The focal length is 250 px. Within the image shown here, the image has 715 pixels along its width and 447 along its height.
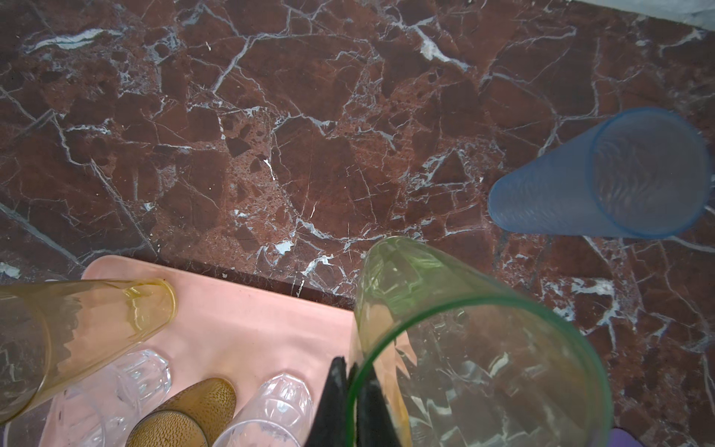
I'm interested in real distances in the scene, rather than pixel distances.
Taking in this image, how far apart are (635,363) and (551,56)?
1.182ft

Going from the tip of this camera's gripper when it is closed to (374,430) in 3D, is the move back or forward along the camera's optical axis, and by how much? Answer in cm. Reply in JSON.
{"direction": "back", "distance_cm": 3.2}

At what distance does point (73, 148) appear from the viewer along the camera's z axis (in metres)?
0.315

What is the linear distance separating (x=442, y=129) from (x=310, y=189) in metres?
0.178

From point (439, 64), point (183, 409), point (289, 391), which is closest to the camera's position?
point (183, 409)

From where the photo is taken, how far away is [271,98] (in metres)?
0.317

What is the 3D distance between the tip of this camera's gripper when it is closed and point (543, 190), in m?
0.217

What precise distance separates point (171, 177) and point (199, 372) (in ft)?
0.726

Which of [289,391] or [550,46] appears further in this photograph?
[550,46]

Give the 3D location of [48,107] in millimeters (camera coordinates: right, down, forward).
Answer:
(-377, -139, 318)

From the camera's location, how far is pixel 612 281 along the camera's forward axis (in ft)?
0.989

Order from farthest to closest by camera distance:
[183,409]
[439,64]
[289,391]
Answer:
[439,64] > [289,391] > [183,409]

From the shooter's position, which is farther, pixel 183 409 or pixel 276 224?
pixel 276 224

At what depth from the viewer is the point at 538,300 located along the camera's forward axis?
0.301 meters

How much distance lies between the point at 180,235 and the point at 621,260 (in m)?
0.533

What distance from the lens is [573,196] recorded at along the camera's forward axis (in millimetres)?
180

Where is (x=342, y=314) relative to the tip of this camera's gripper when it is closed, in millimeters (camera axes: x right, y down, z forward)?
(-6, 47, 201)

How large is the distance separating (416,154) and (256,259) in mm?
229

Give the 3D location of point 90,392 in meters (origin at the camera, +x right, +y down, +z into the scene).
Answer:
(-0.300, 0.182, 0.294)

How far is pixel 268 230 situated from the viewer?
1.008 ft

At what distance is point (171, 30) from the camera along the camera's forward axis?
1.058 feet

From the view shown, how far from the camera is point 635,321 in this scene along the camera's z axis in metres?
0.299

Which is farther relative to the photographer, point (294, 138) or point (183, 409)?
point (294, 138)

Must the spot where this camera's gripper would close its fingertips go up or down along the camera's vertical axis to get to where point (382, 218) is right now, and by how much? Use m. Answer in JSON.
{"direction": "up", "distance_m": 0.058}

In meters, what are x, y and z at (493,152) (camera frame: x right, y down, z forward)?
(0.179, -0.083, 0.311)

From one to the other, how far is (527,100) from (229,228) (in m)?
0.398

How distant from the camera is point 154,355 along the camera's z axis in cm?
29.6
